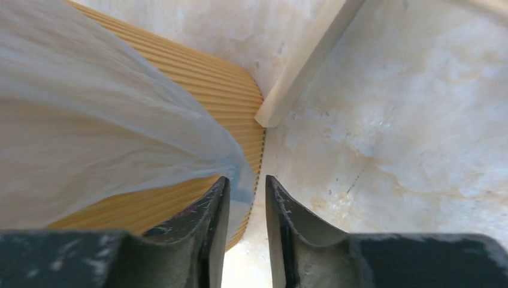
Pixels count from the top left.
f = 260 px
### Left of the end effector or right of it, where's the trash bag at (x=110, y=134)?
Left.

